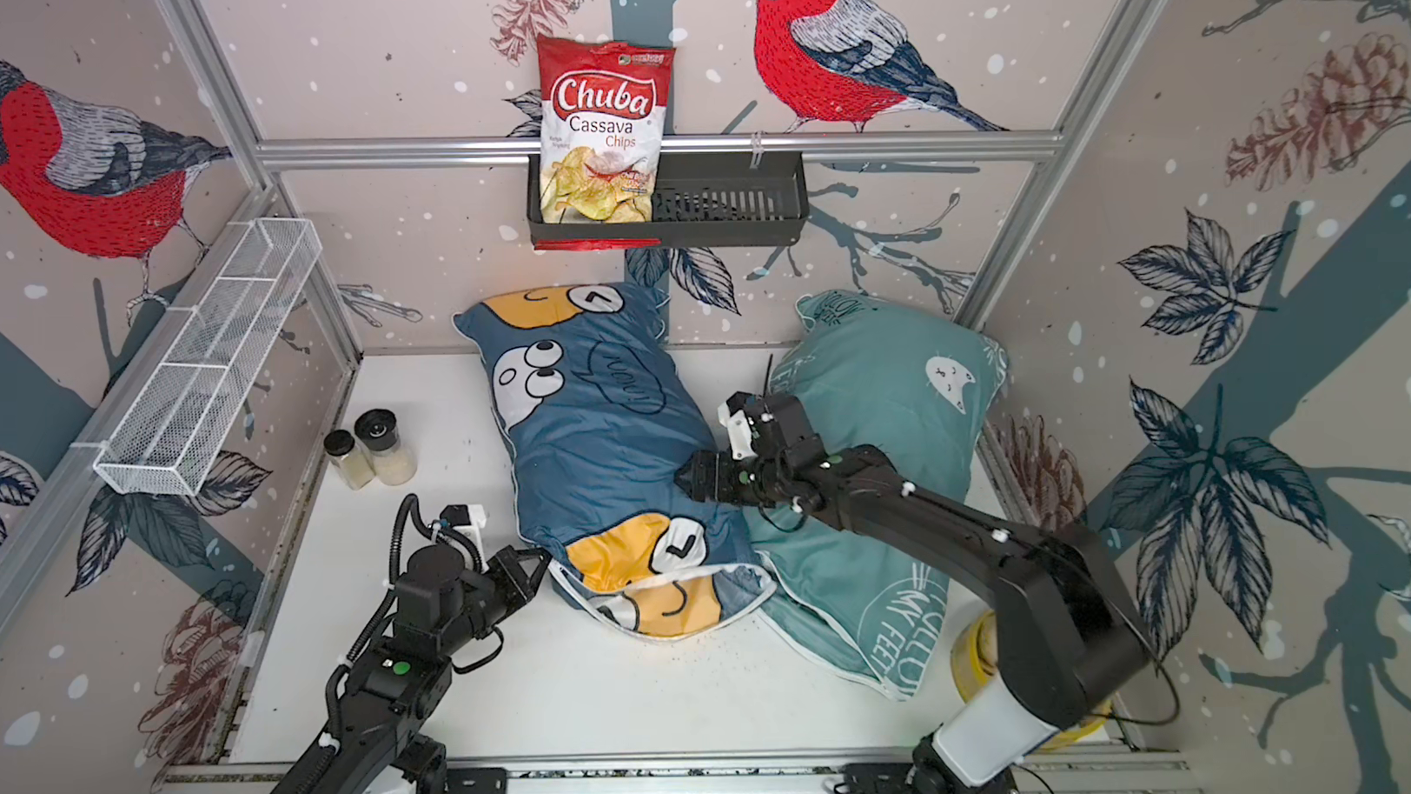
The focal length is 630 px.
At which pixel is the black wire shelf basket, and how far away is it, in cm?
(674, 199), 107.8 cm
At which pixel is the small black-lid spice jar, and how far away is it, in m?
(339, 444), 0.975 m
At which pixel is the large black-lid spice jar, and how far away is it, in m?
(376, 428), 0.971 m
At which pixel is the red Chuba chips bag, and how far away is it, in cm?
(606, 106), 84.2 cm
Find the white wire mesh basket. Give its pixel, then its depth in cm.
(208, 348), 80.6 cm
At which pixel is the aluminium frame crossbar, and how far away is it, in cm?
(1007, 150), 95.3 cm
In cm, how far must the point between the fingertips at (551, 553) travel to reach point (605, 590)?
8.9
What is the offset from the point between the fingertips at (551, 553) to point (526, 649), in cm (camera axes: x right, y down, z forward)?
-4.2, 14.7, 6.0
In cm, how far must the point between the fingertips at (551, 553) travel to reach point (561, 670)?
17.3
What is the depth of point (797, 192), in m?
0.942
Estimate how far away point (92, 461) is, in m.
0.631
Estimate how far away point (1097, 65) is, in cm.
85.8
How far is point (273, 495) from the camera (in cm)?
102.4
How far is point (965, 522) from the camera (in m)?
0.536
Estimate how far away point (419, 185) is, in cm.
102.4
